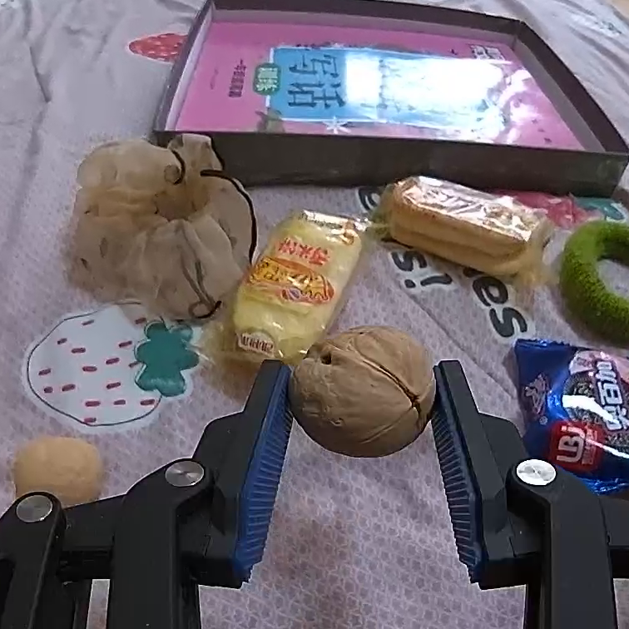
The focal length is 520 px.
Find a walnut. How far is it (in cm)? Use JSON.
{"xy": [362, 403], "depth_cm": 10.0}
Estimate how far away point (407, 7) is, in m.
0.444
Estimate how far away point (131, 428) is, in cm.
16.6
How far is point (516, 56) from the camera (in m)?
0.453
